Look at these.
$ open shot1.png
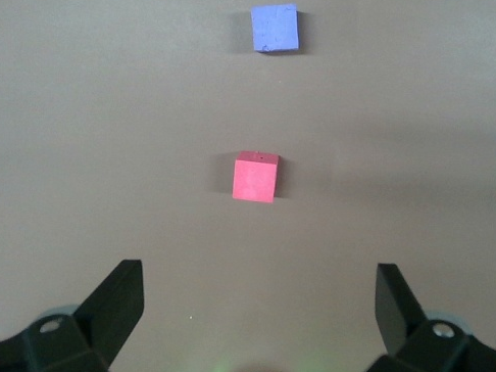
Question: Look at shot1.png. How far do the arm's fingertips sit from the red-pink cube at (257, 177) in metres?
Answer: 0.411

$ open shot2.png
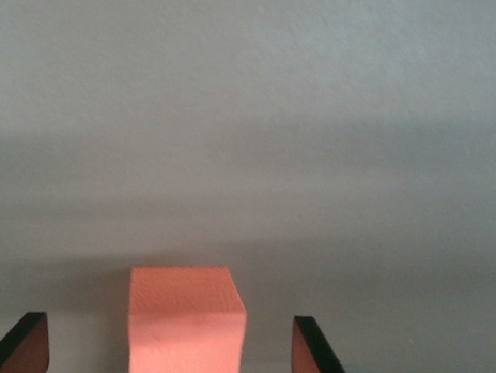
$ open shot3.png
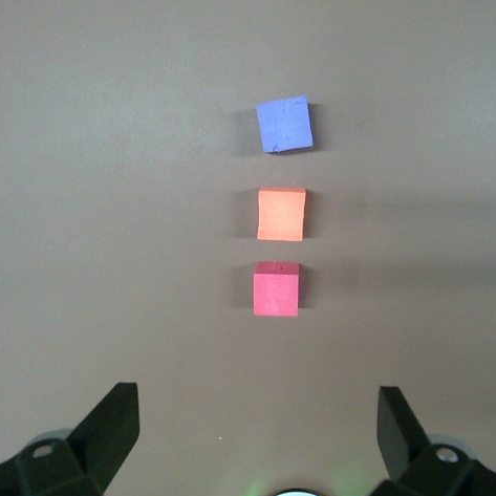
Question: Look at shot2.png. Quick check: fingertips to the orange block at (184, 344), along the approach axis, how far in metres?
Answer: 0.038

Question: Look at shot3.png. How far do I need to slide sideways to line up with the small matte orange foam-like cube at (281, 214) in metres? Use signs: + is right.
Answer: 0.006

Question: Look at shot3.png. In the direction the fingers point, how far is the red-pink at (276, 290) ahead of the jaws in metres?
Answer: 0.380

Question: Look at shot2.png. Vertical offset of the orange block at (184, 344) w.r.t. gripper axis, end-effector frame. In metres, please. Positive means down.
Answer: 0.021

